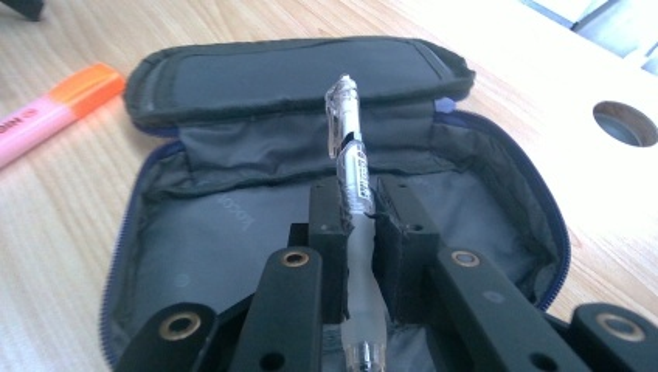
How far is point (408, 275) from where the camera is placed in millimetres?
74

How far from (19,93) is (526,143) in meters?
0.359

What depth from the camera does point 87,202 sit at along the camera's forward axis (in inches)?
7.51

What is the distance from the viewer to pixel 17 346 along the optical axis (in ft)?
0.496

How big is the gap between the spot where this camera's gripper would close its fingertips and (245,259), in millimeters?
85

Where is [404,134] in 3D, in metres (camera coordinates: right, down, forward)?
(0.048, -0.033, 0.213)

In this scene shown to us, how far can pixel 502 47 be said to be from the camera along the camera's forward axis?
30.8cm

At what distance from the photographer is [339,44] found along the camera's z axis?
25.5 cm

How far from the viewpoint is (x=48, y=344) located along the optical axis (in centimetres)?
15.2

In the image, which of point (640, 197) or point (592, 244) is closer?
point (592, 244)

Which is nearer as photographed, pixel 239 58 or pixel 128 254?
pixel 128 254

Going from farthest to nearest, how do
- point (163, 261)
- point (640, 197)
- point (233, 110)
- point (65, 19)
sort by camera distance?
point (65, 19) > point (640, 197) > point (233, 110) > point (163, 261)

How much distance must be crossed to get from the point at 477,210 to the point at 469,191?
13mm

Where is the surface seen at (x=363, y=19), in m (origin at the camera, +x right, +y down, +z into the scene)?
(0.033, -0.154, 0.312)

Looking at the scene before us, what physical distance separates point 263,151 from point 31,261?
13.1cm

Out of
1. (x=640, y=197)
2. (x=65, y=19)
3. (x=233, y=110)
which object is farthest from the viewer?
(x=65, y=19)

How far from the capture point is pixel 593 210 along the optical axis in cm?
21.9

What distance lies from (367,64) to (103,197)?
0.184m

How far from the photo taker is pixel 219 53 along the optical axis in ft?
0.802

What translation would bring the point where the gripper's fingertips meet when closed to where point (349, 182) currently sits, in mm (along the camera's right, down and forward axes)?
(-3, -8, -16)

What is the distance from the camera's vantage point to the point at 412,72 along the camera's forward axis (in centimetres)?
22.2

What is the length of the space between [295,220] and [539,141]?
19.1 centimetres

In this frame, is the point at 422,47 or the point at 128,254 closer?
the point at 128,254

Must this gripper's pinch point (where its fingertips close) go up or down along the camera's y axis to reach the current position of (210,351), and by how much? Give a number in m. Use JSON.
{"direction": "down", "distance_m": 0.019}

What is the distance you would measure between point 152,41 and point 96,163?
122mm

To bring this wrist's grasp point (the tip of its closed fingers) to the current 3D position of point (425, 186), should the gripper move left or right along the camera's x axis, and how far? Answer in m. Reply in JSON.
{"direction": "right", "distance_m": 0.051}

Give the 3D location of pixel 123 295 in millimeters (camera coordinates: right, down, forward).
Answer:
(-84, 45, 138)
